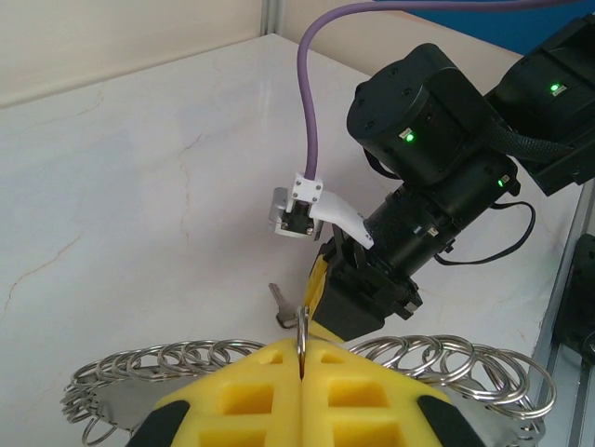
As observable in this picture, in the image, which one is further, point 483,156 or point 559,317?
point 559,317

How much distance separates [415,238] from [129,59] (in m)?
0.640

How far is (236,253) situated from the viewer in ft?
1.274

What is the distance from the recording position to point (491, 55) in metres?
0.636

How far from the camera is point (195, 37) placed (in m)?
0.749

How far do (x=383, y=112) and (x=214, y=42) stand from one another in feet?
2.317

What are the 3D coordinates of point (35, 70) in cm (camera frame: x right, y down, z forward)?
(-39.7, -23.0, 54.7)

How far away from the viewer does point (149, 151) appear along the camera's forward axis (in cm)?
48.6

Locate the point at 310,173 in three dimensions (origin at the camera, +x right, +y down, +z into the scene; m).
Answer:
(0.008, -0.032, 0.239)

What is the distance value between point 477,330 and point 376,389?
34.5 cm

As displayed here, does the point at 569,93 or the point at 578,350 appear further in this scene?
the point at 578,350

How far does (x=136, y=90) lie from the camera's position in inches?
23.23

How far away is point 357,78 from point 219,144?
0.372 metres

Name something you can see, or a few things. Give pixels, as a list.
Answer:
- keyring [304,326]

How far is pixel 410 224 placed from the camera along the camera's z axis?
0.247 m

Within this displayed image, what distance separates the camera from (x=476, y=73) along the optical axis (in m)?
0.664

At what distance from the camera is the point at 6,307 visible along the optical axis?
1.023ft

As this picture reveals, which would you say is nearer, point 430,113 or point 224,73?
point 430,113
